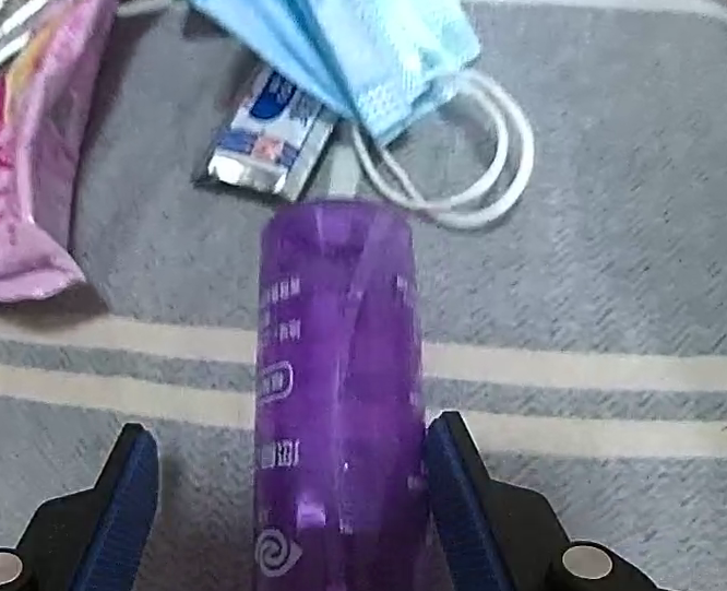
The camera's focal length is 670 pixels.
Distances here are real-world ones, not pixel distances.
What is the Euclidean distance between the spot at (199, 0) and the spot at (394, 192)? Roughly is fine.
About 7 cm.
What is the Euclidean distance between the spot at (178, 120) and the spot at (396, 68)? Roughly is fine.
About 6 cm.
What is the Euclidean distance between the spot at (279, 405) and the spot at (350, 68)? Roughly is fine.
About 8 cm.
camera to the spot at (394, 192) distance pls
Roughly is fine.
About 16 cm.
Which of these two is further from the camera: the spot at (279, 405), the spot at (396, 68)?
The spot at (396, 68).
